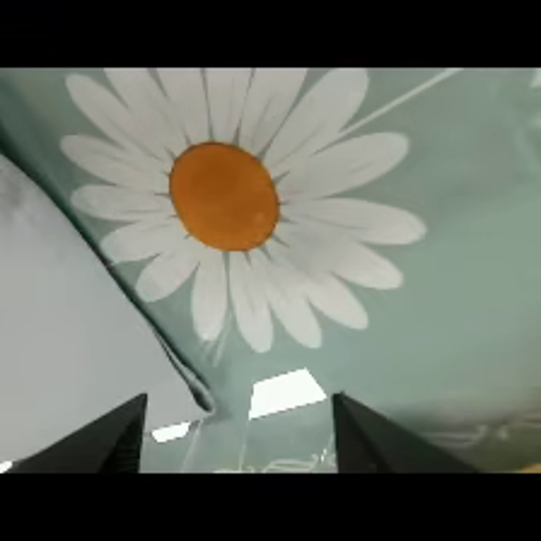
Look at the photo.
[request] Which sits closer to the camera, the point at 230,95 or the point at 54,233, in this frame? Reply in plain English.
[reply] The point at 230,95 is nearer the lens.
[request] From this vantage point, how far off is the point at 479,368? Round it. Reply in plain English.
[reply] 7 inches, roughly.
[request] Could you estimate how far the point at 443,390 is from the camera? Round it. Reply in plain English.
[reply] Maybe 7 inches.
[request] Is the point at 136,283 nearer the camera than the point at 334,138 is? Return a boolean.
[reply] False
